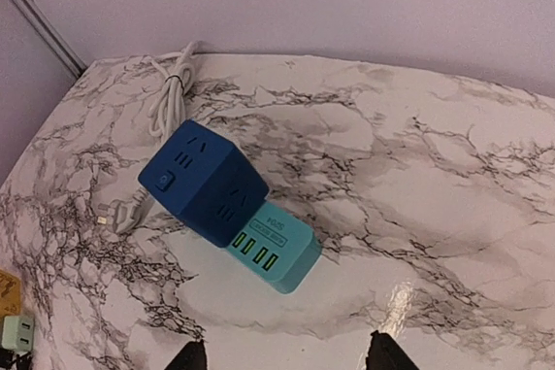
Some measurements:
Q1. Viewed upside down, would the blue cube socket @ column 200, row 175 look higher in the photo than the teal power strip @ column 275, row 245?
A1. no

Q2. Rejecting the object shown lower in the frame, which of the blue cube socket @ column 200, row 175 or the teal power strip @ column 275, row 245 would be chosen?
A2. the blue cube socket

